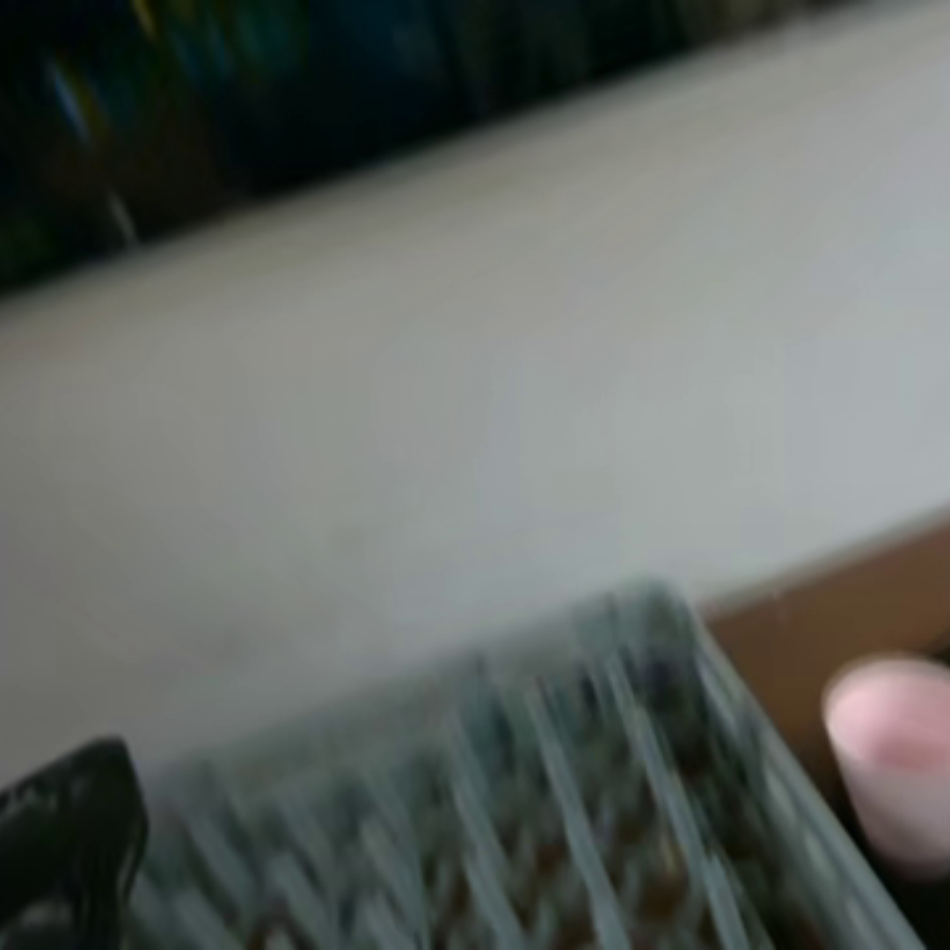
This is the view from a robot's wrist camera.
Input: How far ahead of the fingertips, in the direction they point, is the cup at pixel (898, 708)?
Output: 29.7 cm
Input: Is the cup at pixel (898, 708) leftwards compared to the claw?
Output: no
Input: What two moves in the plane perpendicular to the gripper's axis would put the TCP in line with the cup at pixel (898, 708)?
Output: right: 18.4 cm / down: 25.0 cm
